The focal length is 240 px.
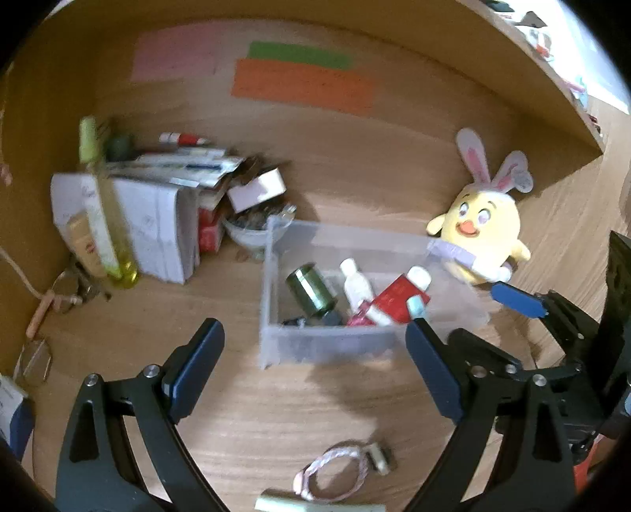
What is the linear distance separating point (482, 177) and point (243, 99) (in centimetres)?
42.2

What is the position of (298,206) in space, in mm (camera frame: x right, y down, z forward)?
(-28, -83, 407)

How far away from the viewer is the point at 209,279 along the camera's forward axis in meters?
0.299

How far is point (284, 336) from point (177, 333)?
139 millimetres

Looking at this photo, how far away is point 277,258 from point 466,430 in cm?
30.5

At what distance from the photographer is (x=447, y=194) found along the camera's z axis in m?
0.420

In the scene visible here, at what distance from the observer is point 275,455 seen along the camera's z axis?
15.4 centimetres

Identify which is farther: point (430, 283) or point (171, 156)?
point (430, 283)

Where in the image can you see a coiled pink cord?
(335,471)

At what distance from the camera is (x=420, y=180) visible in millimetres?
398

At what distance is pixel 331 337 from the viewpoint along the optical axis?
0.630 ft

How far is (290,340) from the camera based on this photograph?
0.612 feet

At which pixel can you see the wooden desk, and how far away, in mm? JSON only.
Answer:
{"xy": [276, 414], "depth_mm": 187}

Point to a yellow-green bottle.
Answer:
(101, 213)

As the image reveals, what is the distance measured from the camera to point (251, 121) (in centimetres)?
30.9

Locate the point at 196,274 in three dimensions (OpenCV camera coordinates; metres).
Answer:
(-0.161, 0.026, 0.299)

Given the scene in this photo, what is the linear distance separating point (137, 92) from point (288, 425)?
48.3 cm

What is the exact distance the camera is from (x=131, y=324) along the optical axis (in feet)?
0.704

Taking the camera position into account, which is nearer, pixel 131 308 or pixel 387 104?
pixel 131 308

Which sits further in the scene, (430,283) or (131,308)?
(430,283)
